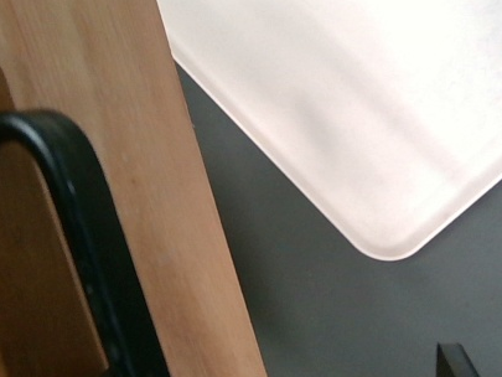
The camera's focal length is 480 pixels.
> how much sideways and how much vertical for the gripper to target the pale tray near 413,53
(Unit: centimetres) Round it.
right: 7 cm, up: 12 cm
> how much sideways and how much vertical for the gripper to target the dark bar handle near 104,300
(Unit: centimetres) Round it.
left: 4 cm, up: 3 cm
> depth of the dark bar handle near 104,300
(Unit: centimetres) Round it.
11 cm
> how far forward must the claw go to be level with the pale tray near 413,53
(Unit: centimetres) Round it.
19 cm
